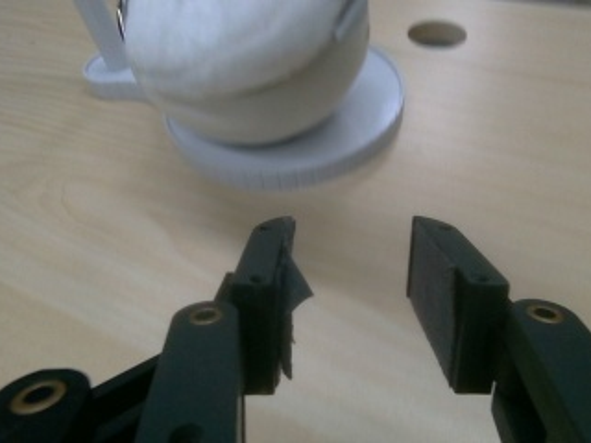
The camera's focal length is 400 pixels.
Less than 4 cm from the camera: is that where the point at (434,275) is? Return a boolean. false
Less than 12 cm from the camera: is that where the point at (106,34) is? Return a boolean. false
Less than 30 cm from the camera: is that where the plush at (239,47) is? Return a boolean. true
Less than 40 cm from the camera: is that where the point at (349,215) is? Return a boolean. true
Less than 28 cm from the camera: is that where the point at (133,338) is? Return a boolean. true
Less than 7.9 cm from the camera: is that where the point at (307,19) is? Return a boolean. false
